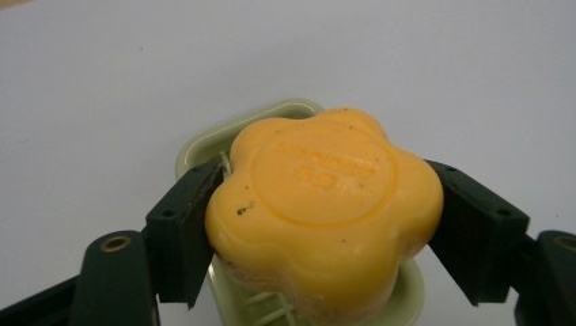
Input: Give an estimate of the distance between the orange flower-shaped soap seen at (325, 207) and pixel (57, 71). I need it in m. No need to be exact.
Output: Best guess: 0.24m.
Input: The pale green soap dish seen at (204, 146) vs the orange flower-shaped soap seen at (325, 207): is the first one farther from the camera? Reply YES or NO.
Output: YES
Input: What's farther from the viewpoint: pixel (165, 266) or pixel (57, 71)?
Output: Pixel (57, 71) is the more distant one.
